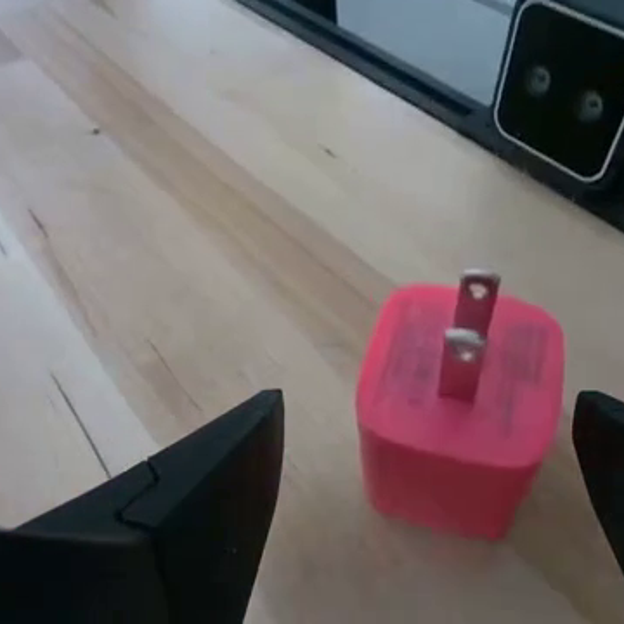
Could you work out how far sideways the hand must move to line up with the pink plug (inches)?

0.2 inches right

